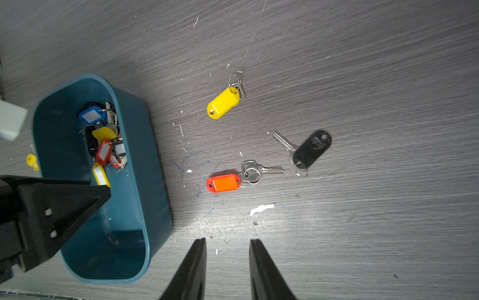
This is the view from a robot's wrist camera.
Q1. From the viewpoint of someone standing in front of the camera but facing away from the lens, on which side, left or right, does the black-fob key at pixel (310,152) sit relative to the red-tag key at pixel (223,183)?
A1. right

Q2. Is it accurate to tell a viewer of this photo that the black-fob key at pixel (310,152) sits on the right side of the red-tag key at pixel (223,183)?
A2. yes

